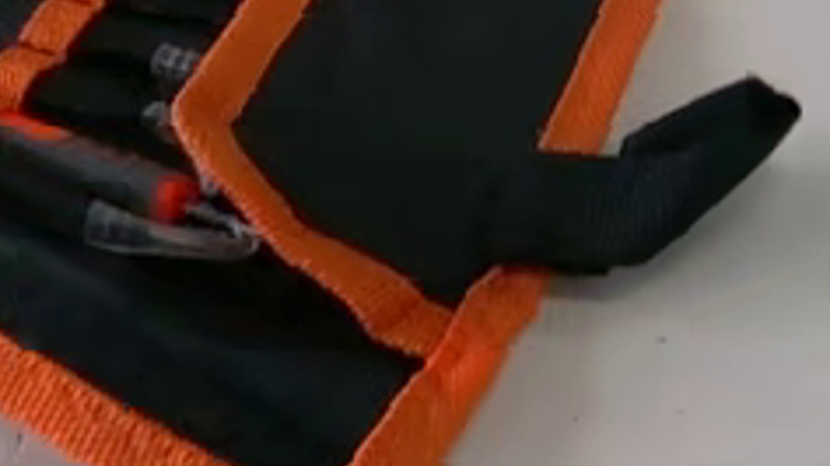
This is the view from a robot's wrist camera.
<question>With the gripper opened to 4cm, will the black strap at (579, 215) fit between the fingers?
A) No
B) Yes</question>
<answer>B</answer>
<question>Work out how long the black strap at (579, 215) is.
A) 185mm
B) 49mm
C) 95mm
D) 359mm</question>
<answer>B</answer>
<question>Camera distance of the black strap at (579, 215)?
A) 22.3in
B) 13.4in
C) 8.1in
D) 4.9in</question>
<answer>C</answer>
